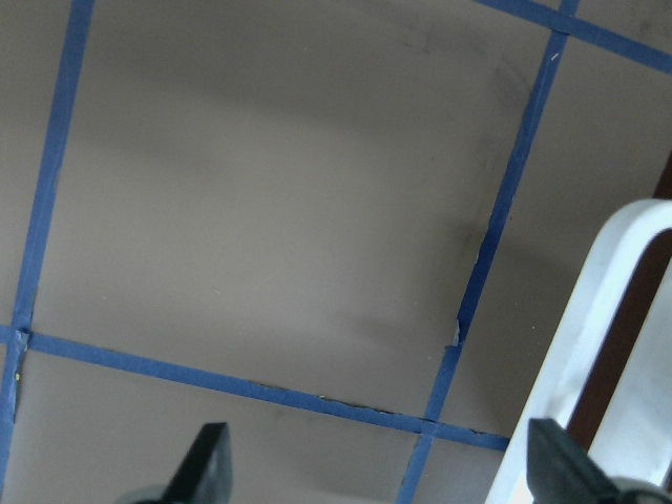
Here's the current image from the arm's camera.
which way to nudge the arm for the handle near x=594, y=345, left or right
right
